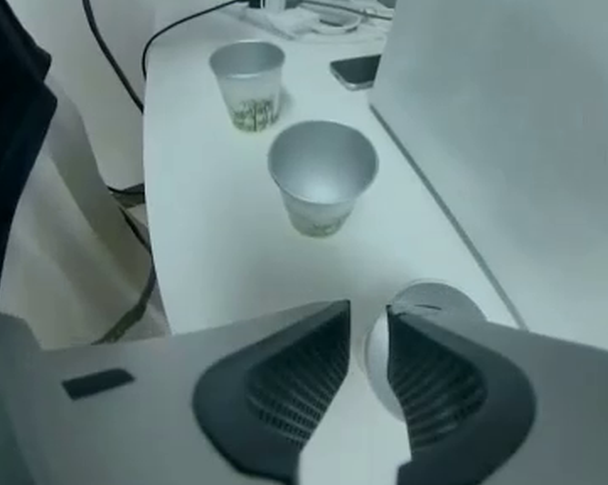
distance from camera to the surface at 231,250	21.8 cm
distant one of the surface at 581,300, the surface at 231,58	the surface at 231,58
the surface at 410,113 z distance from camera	22.1 cm
